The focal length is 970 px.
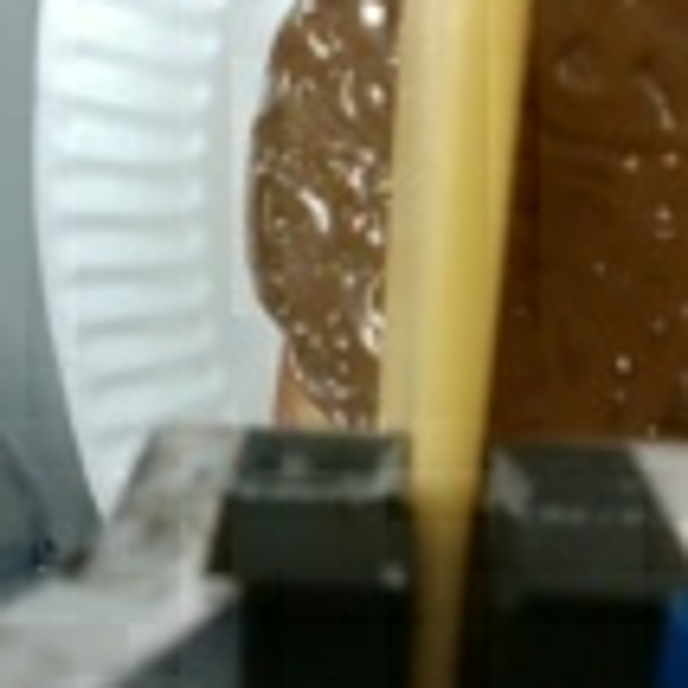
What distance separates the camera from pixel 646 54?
10.3 centimetres

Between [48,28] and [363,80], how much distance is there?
0.061 meters

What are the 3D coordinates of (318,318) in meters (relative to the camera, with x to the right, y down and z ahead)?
(-0.003, -0.003, 0.132)

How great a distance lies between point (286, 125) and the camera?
0.423ft

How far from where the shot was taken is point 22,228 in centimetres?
20.5

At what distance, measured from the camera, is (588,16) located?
0.342ft

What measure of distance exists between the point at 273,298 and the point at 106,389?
4.6 centimetres

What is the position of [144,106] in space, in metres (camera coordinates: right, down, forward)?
(-0.031, -0.037, 0.155)

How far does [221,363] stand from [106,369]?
0.020 meters

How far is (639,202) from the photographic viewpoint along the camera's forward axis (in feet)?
0.346

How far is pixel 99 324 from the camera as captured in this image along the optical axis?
0.165 m

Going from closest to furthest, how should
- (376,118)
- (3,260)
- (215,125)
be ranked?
(376,118) < (215,125) < (3,260)

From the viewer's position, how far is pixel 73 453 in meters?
0.205

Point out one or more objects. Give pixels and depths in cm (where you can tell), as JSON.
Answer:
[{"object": "yellow cheese square", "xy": [446, 279]}, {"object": "brown bread square", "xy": [620, 247], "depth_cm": 10.7}, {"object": "white paper plate", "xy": [138, 196], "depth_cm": 15.9}, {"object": "dark patty", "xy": [318, 215], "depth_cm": 12.9}]

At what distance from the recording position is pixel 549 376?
11.3cm

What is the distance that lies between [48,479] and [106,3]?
103mm

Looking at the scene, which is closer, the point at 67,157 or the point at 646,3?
the point at 646,3

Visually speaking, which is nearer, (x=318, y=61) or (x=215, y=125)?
(x=318, y=61)
